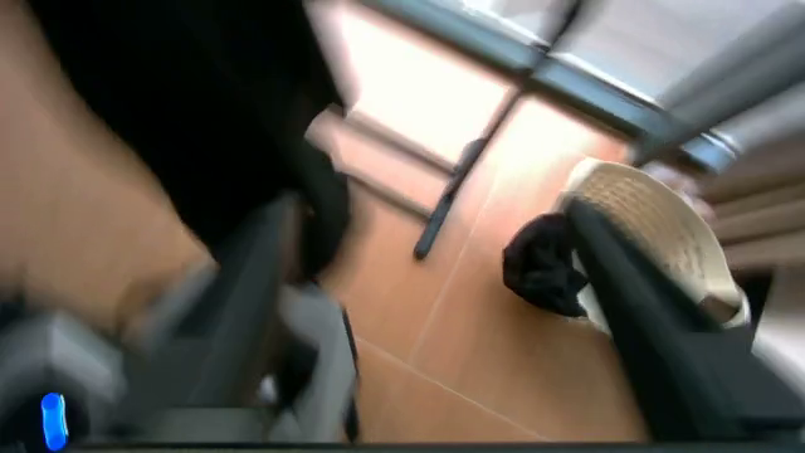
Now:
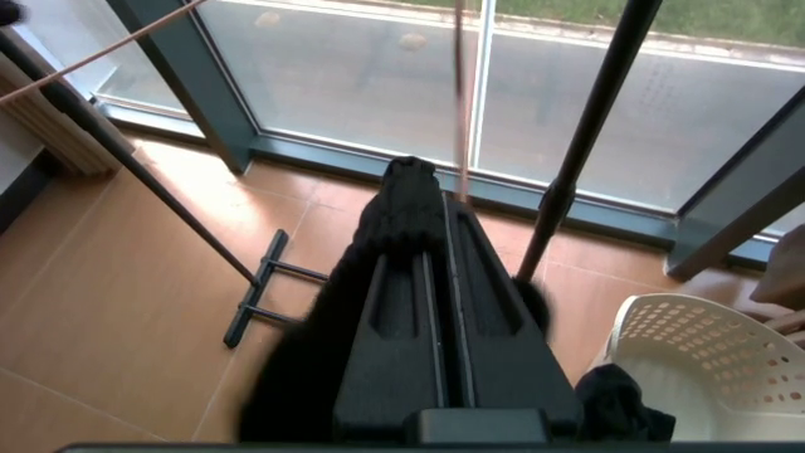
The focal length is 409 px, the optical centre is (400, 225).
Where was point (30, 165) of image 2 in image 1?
out of view
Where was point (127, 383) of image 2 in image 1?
[87, 170]
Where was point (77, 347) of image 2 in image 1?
[28, 126]
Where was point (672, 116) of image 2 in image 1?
out of view
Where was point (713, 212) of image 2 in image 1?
[687, 102]
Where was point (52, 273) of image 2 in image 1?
out of view
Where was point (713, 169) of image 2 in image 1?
[704, 60]
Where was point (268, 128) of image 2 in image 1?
out of view
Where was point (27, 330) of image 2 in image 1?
out of view
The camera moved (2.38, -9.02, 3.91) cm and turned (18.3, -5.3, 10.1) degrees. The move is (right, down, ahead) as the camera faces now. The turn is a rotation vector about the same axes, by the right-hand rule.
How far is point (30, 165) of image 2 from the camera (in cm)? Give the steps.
In image 1: out of view, so can't triangulate
Depth ~ 166.4 cm
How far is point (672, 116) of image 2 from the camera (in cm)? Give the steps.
In image 1: out of view, so can't triangulate
Depth ~ 102.7 cm
